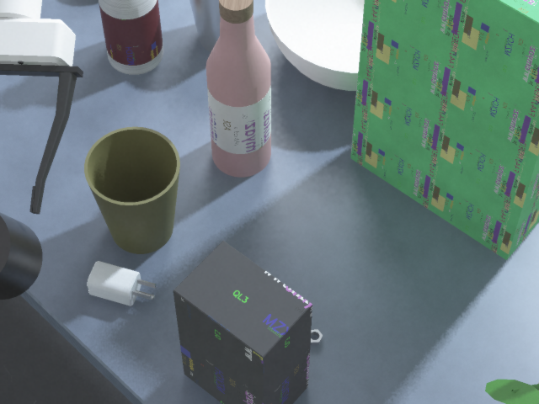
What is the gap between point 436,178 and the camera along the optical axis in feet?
3.970

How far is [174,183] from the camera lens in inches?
45.41

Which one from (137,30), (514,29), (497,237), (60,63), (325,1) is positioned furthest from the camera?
(325,1)

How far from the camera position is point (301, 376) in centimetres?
111.8

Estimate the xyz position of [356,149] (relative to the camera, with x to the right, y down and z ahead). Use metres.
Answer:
(0.087, -0.052, 1.272)

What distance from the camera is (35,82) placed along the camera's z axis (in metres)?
1.348

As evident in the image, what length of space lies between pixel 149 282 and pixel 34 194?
15.8cm

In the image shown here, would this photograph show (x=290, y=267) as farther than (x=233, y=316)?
Yes

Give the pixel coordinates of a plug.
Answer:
(117, 284)

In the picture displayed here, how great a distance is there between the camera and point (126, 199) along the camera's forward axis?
125.1 cm

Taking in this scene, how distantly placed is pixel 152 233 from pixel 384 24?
0.293 metres

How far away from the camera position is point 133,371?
45.81 inches

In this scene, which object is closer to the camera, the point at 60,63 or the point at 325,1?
the point at 60,63

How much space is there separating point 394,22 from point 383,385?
1.070 feet

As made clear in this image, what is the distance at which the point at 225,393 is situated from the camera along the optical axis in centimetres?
112.0

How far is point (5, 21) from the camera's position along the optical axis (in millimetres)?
1102

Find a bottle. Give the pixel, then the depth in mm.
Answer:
(239, 93), 1168 mm

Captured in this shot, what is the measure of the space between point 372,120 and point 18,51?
0.340 metres

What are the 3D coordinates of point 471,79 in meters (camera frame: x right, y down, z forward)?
(0.169, -0.103, 1.071)
